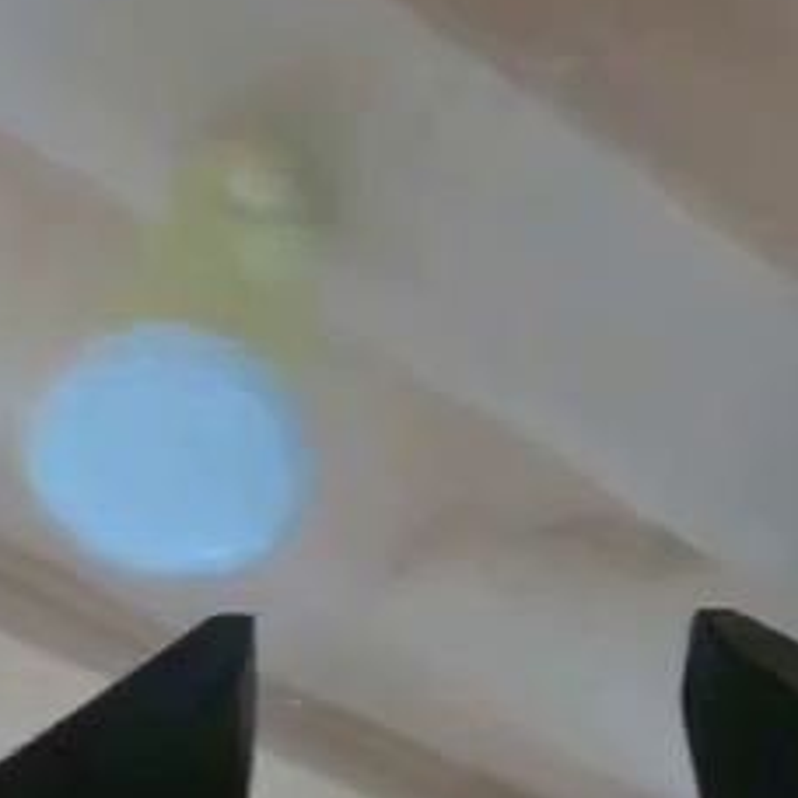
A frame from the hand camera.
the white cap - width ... 2.7 centimeters
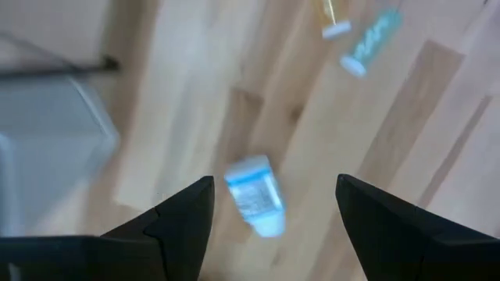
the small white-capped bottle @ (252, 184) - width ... 4.8 centimeters
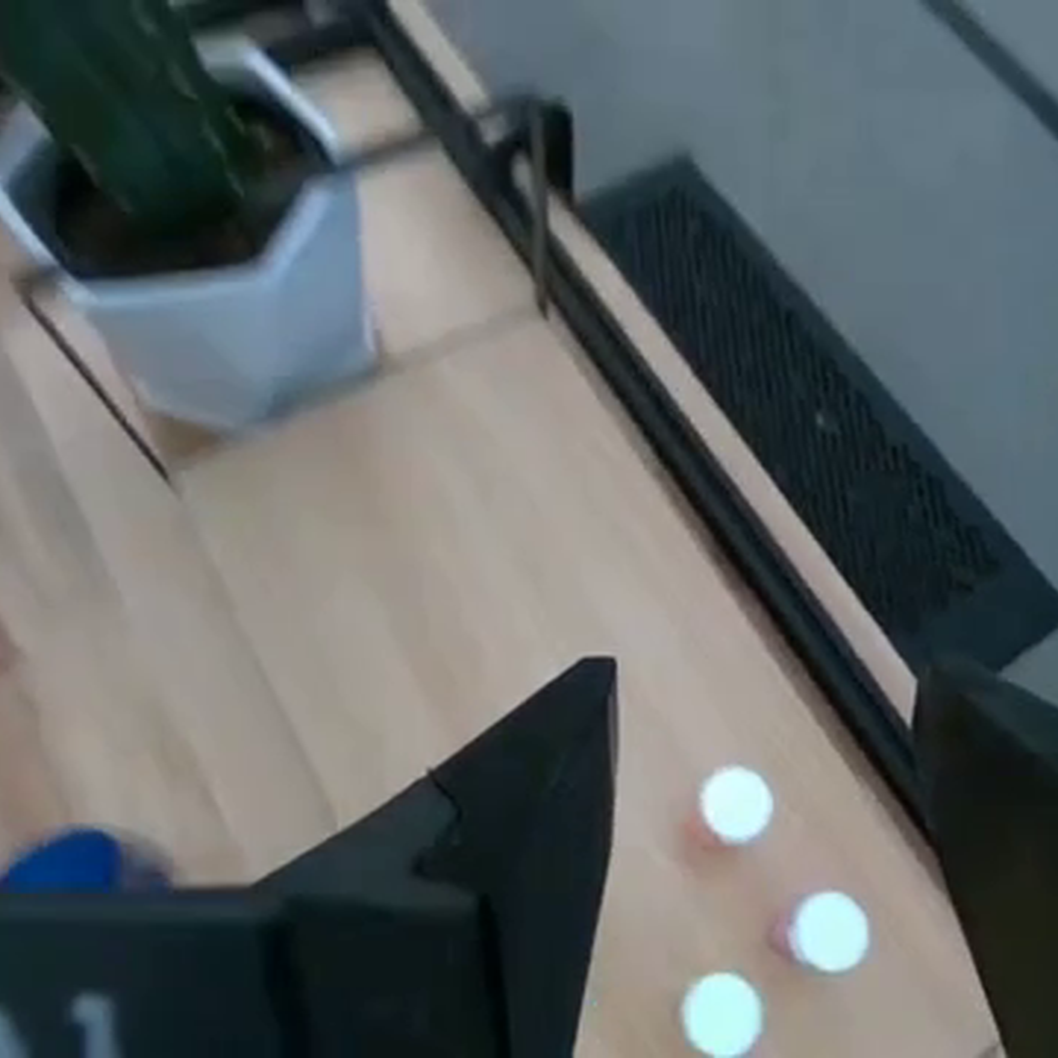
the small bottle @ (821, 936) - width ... 2.8 centimeters
